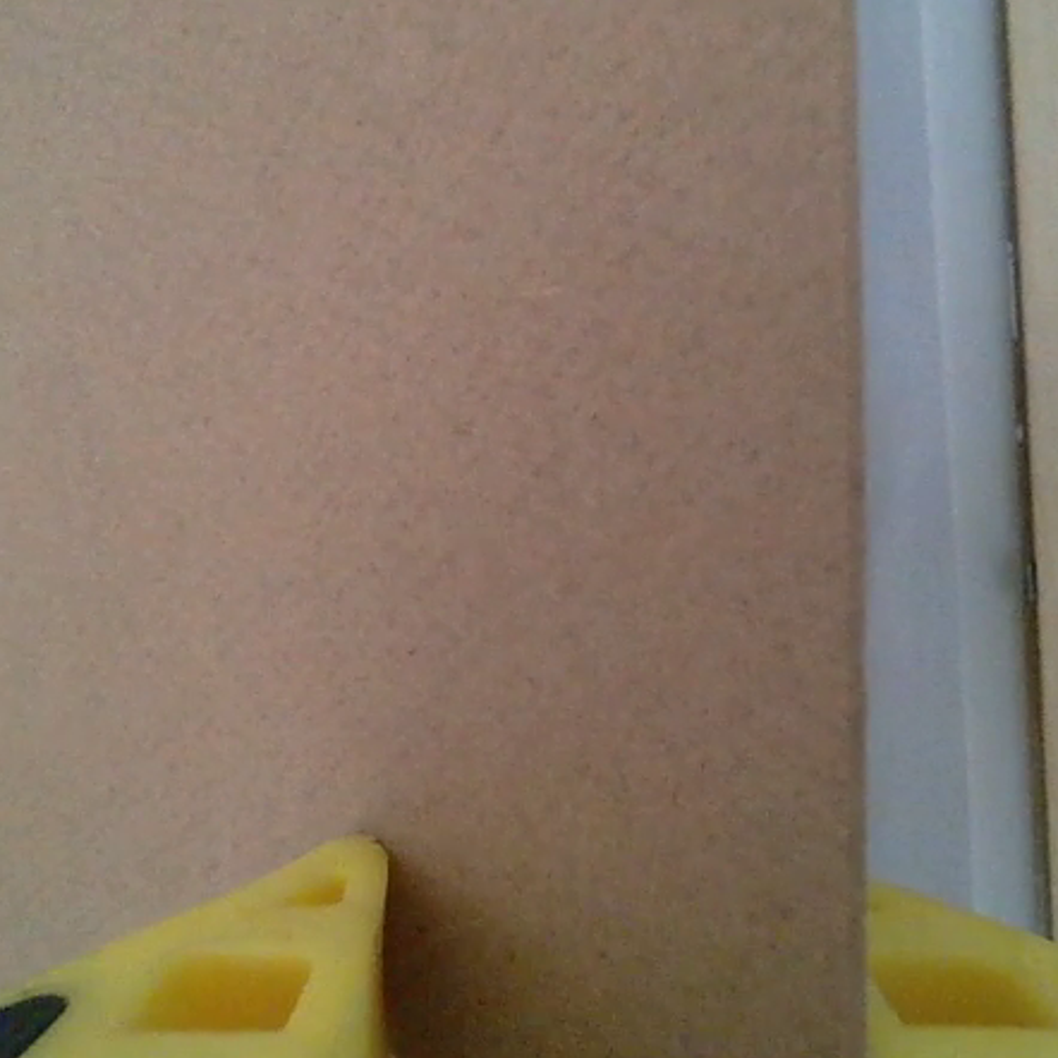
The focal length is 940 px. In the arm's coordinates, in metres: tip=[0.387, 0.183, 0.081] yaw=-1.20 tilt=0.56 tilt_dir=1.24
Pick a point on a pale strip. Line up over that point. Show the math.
Pale strip: at (922, 460)
Going straight down, the gripper lands at: (597, 897)
Error right in the picture ≈ 0.023 m
Error up in the picture ≈ 0.043 m
Picture right, in the arm's axes = (cos(yaw), sin(yaw)) = (cos(-1.20), sin(-1.20)) = (0.362, -0.932)
Picture up, in the arm's axes = (-sin(yaw), cos(yaw)) = (0.932, 0.362)
Move = error right × picture right + error up × picture up = 0.023 × (0.362, -0.932) + 0.043 × (0.932, 0.362) = (0.048, -0.006) m
Goal = tip + move = (0.387, 0.183) + (0.048, -0.006) = (0.435, 0.177) m
Length of the move = √(0.048² + (-0.006)²) = 0.048 m
Lined up before moving (within 0.02 m)? 0.048 ≥ 0.02, so no
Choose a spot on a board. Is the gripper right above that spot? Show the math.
Board: at (345, 408)
Going straight down, the gripper lands at: (597, 897)
Error right in the picture ≈ -0.018 m
Error up in the picture ≈ 0.048 m
Picture right, in the arm's axes = (cos(yaw), sin(yaw)) = (cos(-1.20), sin(-1.20)) = (0.362, -0.932)
Picture up, in the arm's axes = (-sin(yaw), cos(yaw)) = (0.932, 0.362)
Move = error right × picture right + error up × picture up = -0.018 × (0.362, -0.932) + 0.048 × (0.932, 0.362) = (0.038, 0.034) m
Goal = tip + move = (0.387, 0.183) + (0.038, 0.034) = (0.425, 0.217) m
Length of the move = √(0.038² + 0.034²) = 0.051 m
Lined up (within 0.02 m)? 0.051 ≥ 0.02, so no
